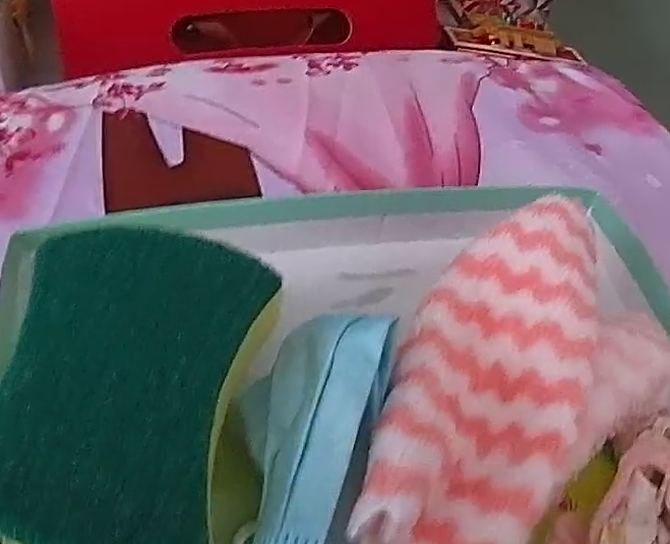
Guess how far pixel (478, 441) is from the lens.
17.8 cm.
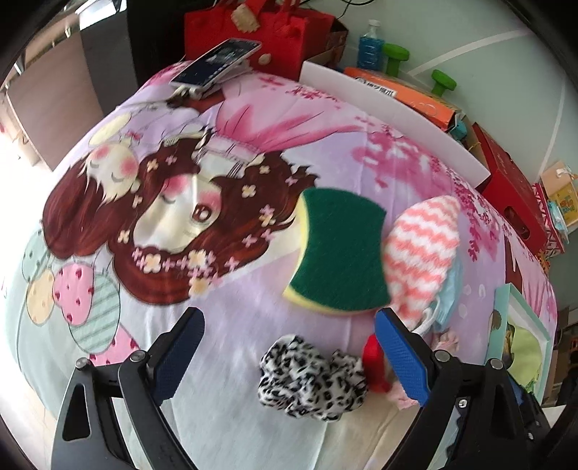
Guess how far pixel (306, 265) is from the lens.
14.8 cm.
